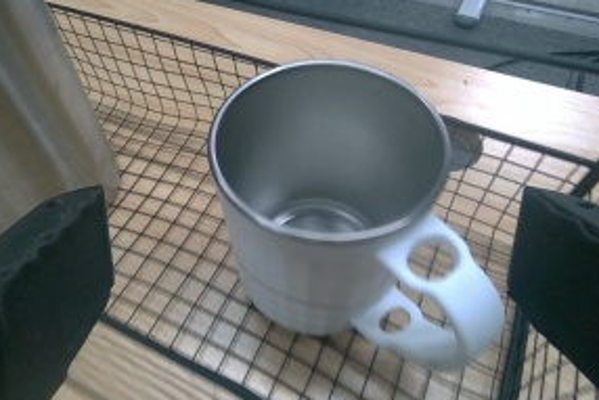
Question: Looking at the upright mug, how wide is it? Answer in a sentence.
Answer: The upright mug is approximately 7.9 cm in width.

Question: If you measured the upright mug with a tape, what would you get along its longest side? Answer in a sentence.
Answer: From one end to the other, the upright mug is roughly 12.5 cm.

